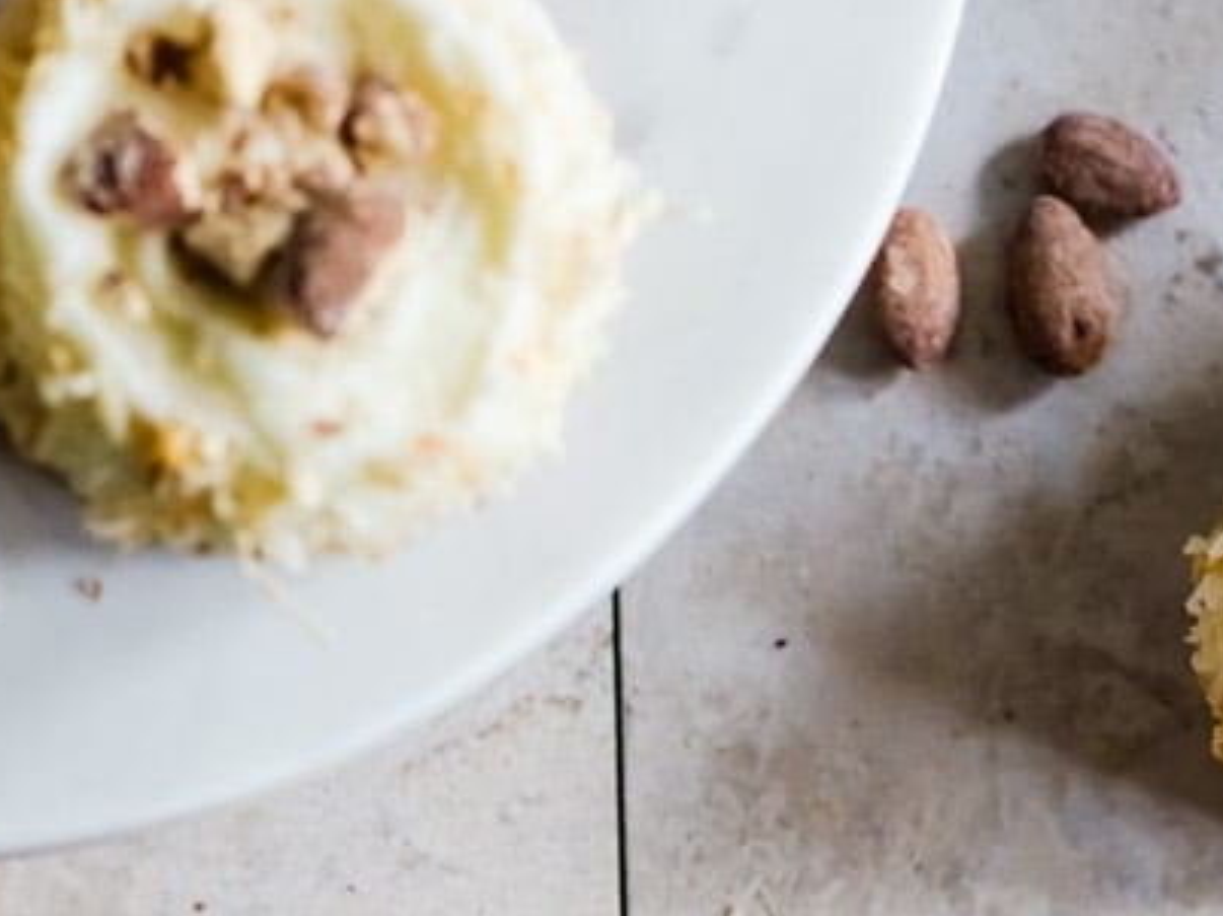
How far does the cupcake located at x=278, y=220 lie from the point of view of this shot?
[1] 49.7 cm
[2] 80.4 cm
[1] 49.7 cm
Does the camera see the point at x=558, y=34 at a greater distance than the point at x=944, y=847?
[1] Yes
[2] No
[2] No
Camera distance of the almond topping cluster located at x=257, y=165?
[1] 49.7 cm
[2] 84.5 cm
[3] 29.3 cm
[4] 143.6 cm
[1] 49.7 cm
Camera-to-point at x=83, y=111 range?
[1] 107.2 cm
[2] 49.7 cm
[2] 49.7 cm
Please tell me the depth of the point at x=524, y=728 as seen from the camera.
[1] 66.5 cm
[2] 39.5 cm
[3] 112.0 cm
[1] 66.5 cm
How far is the point at x=558, y=34 to the cupcake located at x=278, y=220?
[1] 1.9 cm
[2] 4.2 cm
[2] 4.2 cm
